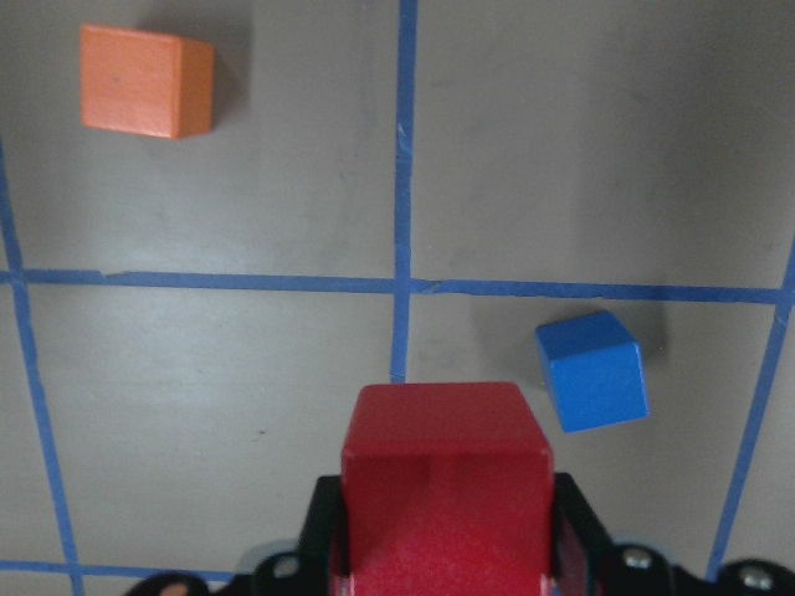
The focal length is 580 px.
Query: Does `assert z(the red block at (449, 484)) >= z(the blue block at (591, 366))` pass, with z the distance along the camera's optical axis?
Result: No
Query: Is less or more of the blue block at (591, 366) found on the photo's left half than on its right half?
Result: Less
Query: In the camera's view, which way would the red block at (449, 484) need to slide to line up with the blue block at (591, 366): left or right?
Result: Right
